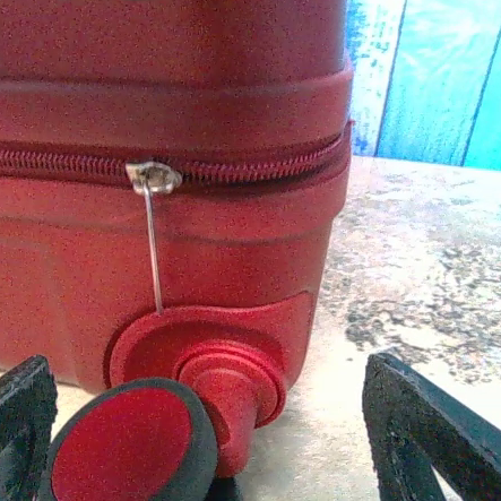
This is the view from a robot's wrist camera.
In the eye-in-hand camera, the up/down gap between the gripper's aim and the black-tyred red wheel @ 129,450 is 1.0 in down.
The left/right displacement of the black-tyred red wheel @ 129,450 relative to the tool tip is 0.8 in to the left.
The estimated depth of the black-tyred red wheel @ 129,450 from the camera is 4.2 in.
